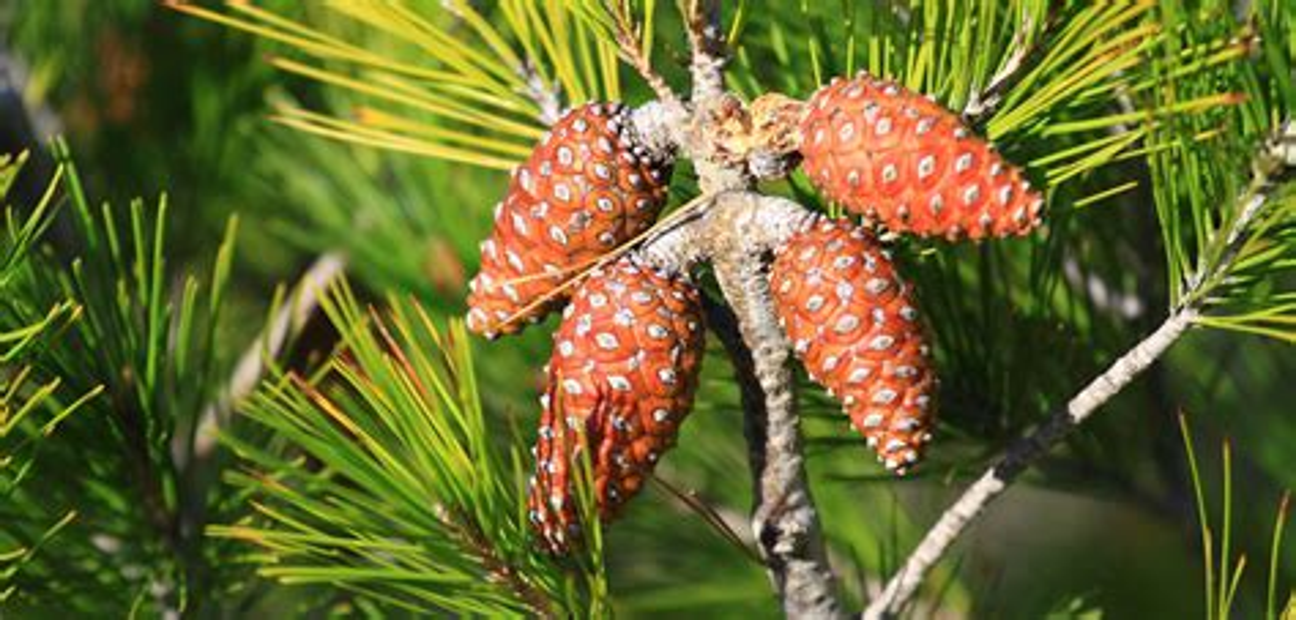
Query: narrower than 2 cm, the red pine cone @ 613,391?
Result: no
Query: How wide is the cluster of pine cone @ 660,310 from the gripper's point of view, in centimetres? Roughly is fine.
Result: roughly 14 cm
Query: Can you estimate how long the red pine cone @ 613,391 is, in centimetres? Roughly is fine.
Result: roughly 7 cm
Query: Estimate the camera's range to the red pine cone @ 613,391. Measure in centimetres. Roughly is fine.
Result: roughly 73 cm
